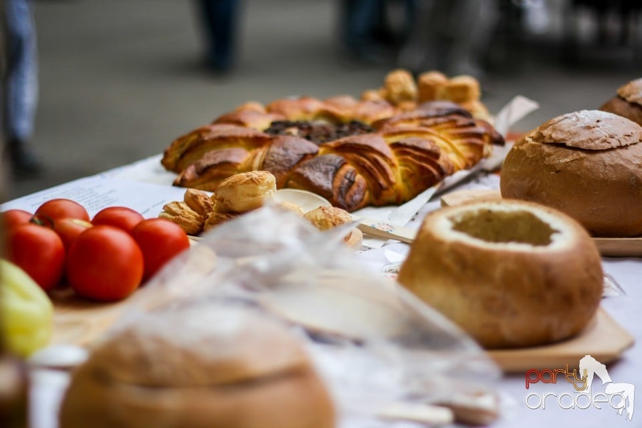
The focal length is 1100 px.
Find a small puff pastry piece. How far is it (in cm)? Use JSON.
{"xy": [245, 192], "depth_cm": 105.6}
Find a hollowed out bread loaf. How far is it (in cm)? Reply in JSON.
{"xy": [506, 272], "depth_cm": 81.7}
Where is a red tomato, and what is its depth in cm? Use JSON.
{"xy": [104, 264], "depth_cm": 89.8}
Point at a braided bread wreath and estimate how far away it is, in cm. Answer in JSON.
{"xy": [335, 149], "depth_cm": 128.4}
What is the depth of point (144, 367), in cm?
70.4
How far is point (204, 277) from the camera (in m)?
0.815
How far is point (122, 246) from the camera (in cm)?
90.3
